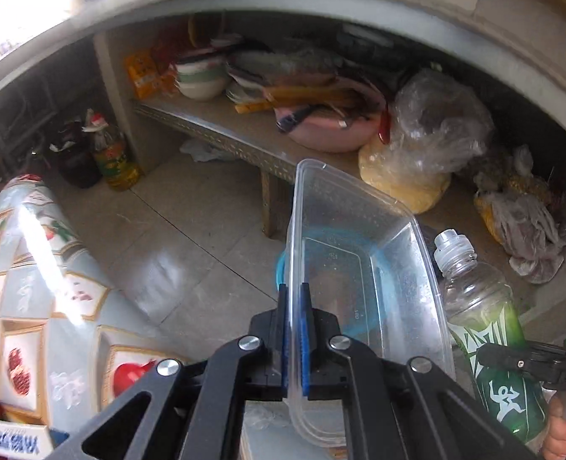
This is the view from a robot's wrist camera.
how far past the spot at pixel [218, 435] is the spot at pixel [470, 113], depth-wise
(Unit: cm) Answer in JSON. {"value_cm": 25.8}
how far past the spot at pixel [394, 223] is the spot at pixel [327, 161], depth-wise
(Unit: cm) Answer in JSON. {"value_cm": 29.5}
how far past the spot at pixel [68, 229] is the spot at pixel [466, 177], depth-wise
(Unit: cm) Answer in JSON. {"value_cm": 14.3}
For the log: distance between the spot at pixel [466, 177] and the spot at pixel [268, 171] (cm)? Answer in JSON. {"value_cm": 44.1}
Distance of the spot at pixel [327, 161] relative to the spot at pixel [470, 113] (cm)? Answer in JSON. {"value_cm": 29.5}
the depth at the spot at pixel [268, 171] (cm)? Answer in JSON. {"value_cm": 55.8}
